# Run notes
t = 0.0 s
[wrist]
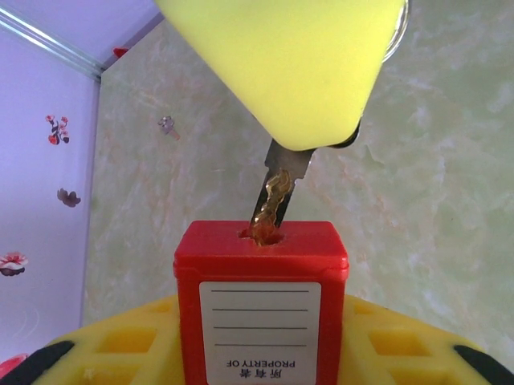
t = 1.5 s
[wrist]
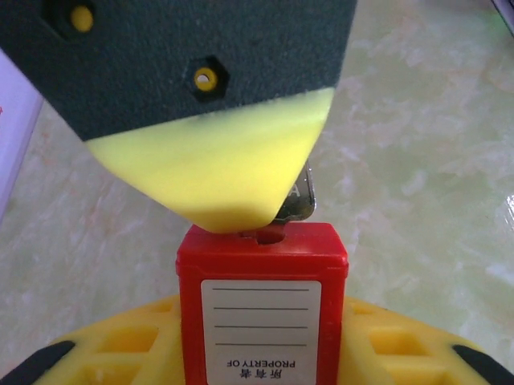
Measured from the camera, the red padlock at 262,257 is 6.9 centimetres away.
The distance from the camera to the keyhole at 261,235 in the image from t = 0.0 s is 7.4 centimetres.
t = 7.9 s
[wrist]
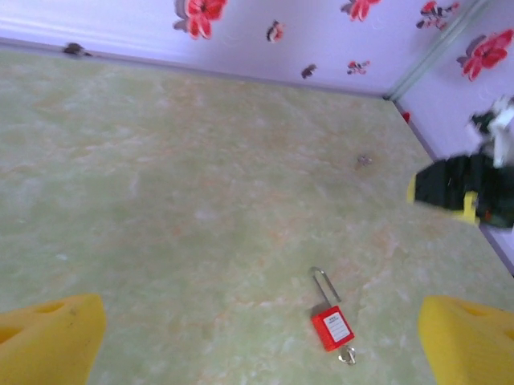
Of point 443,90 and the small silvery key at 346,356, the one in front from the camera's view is the small silvery key at 346,356.
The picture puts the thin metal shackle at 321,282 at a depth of 46.1 centimetres.
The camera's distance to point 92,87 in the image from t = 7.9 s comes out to 49.7 centimetres.
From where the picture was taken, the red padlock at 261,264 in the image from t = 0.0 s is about 6.8 centimetres away.
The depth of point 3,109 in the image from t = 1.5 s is 58.2 centimetres.
